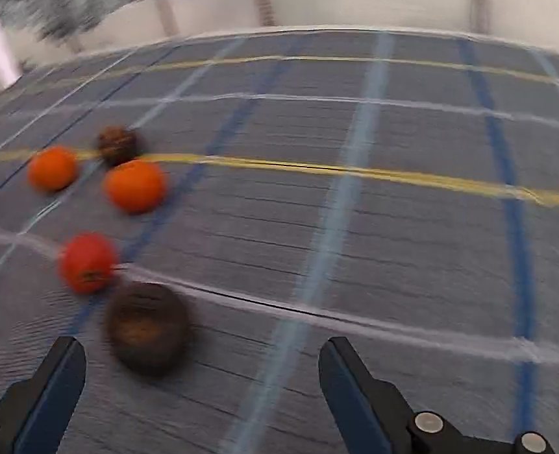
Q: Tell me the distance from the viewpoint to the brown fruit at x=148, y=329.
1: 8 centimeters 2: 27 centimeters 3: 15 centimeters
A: 3
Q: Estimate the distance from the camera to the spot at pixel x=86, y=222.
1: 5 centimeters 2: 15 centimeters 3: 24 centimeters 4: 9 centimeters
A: 3
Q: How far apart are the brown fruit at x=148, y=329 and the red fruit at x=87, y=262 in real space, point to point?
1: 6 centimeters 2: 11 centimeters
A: 1
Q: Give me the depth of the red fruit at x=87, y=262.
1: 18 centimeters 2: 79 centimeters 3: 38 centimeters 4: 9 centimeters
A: 1
